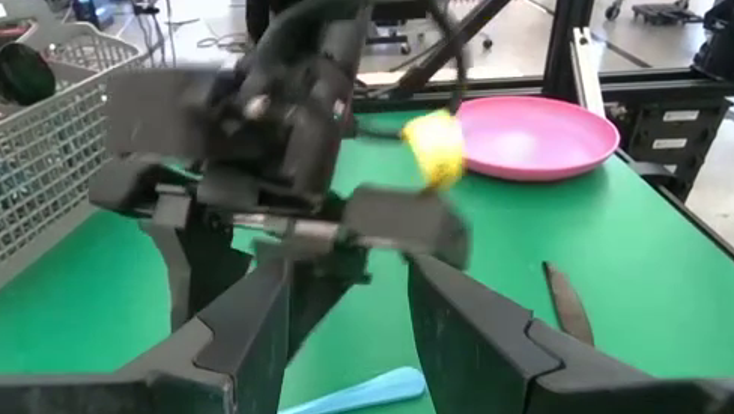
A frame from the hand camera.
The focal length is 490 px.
Question: Suppose I mirror this picture across its horizontal axis. Would the dark blade @ (570, 313) then appear on the right or left?
Answer: right

Question: Between the claim that the dark blade @ (570, 313) is further left than the light blue handle @ (397, 384) and the claim that the light blue handle @ (397, 384) is further left than the dark blade @ (570, 313), which is correct, the second claim or the first claim?
Answer: the second claim

Question: If this photo were rotated 180 degrees, which would then sit nearer the top edge, the dark blade @ (570, 313) or the light blue handle @ (397, 384)?
Answer: the light blue handle

Question: Measuring distance in pixels from the image's bottom edge, which of the light blue handle @ (397, 384) or the dark blade @ (570, 313) is closer?
Answer: the light blue handle

